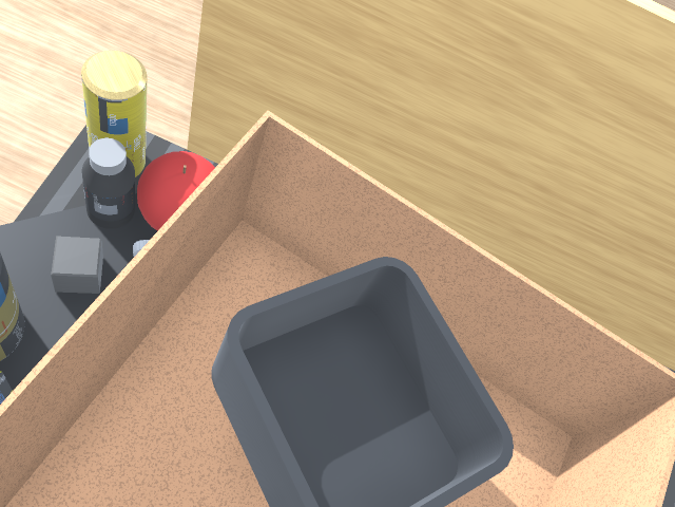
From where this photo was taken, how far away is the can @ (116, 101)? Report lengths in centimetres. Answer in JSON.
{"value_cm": 57.5}
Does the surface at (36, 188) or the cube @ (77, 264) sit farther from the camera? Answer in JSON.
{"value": "surface at (36, 188)"}
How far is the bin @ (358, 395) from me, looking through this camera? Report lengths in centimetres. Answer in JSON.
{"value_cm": 53.8}
